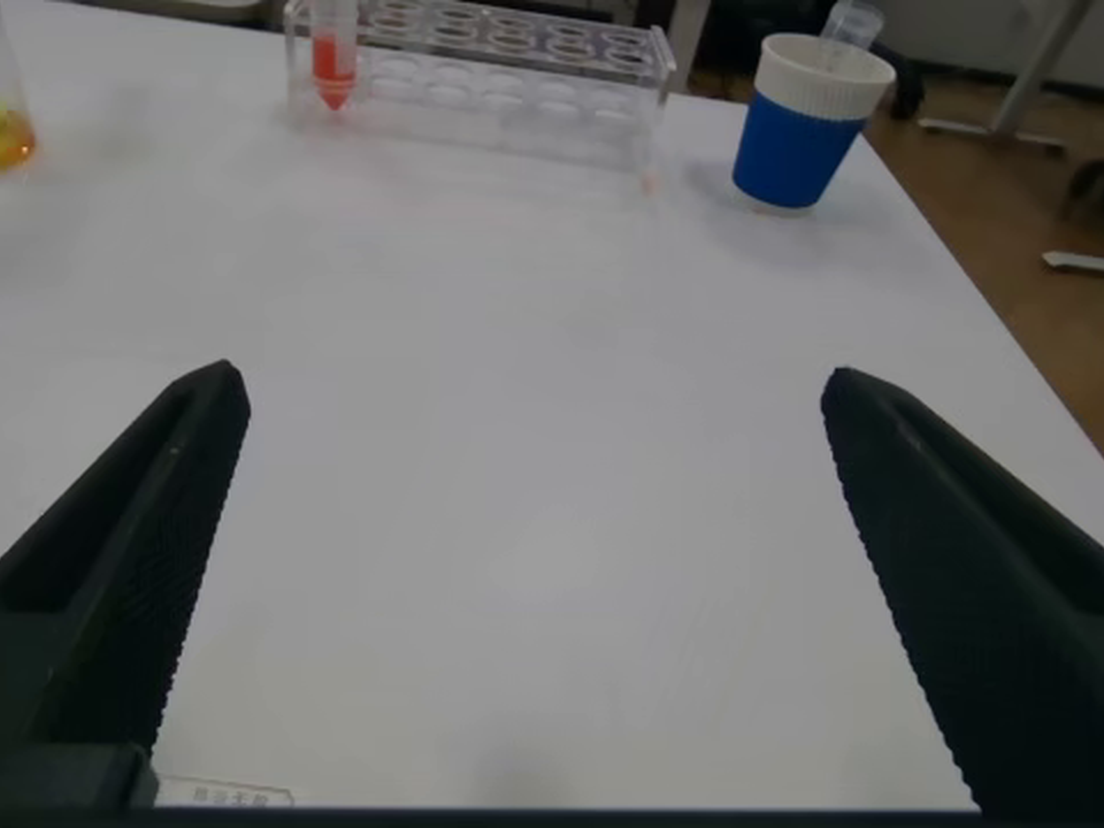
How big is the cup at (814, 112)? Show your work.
Real span ≈ 10.2 cm
Edge pixels: (790, 210), (832, 45)
Span in pixels = √((832 - 790)² + (210 - 45)²) = 170 px
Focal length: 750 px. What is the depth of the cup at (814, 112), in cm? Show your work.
Distance = focal length · real span / span in pixels = 750 · 10.2 / 170 = 45.0 cm
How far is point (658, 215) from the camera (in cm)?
47.0
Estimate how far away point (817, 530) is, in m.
0.300
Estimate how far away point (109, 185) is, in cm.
42.0
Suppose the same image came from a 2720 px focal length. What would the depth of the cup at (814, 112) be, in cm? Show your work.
Distance = focal length · real span / span in pixels = 2720 · 10.2 / 170 = 163.2 cm
